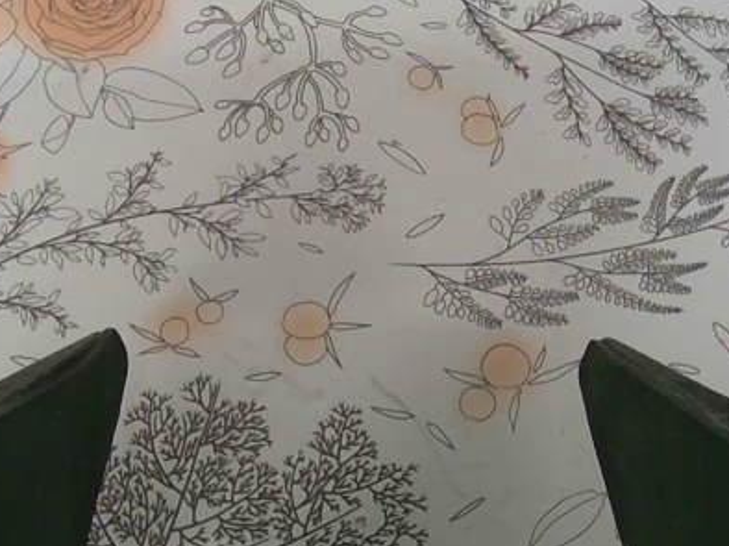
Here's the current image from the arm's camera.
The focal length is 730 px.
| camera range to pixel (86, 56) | 0.184 m |
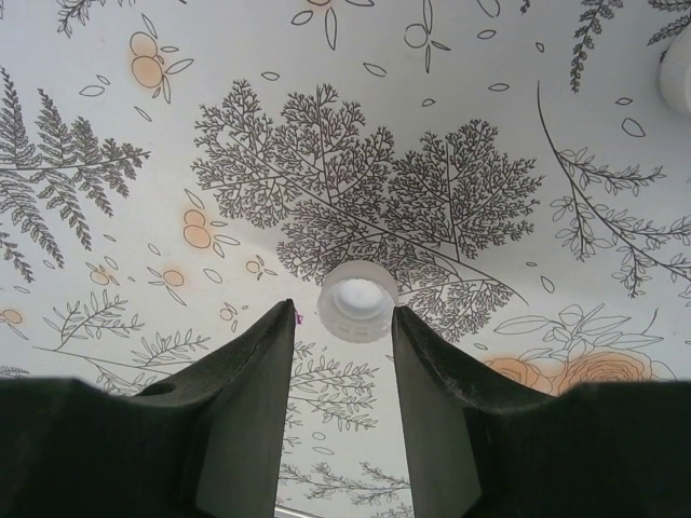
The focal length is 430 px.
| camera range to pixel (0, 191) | 0.165 m |
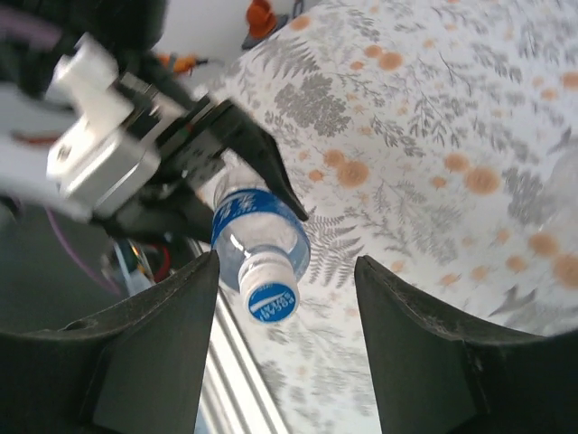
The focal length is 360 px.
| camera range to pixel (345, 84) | 0.603 m |
